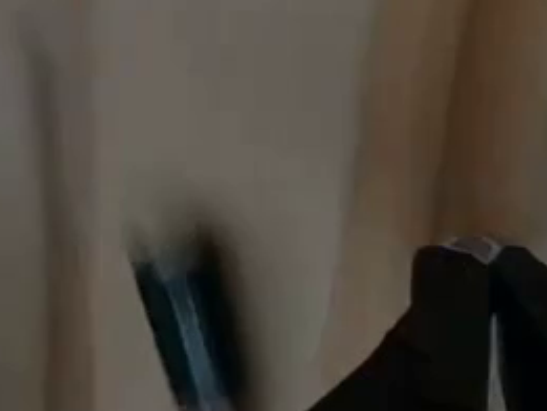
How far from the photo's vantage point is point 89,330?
141 millimetres

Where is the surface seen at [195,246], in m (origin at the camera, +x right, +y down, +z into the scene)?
(-0.013, 0.007, 0.123)

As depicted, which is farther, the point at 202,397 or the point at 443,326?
the point at 202,397

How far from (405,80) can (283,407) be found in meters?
0.072

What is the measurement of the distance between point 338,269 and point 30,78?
5.8 centimetres

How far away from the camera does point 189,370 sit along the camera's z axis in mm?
124

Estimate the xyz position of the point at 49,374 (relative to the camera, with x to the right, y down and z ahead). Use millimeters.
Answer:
(-43, 33, 150)

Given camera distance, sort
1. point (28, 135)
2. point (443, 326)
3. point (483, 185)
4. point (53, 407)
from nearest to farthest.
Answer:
point (443, 326) < point (483, 185) < point (28, 135) < point (53, 407)

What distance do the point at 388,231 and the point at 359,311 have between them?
0.018 meters

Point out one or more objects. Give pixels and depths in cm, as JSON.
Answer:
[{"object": "dark battery", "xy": [183, 330], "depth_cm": 12.2}]

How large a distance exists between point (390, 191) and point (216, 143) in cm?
2.9

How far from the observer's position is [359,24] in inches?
3.80

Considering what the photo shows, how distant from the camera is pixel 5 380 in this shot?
0.154 meters

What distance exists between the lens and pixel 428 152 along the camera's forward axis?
103 mm

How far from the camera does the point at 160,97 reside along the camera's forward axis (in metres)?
0.112

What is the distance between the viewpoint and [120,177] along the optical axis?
12.2 cm

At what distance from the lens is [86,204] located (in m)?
0.127

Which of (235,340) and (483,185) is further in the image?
(235,340)
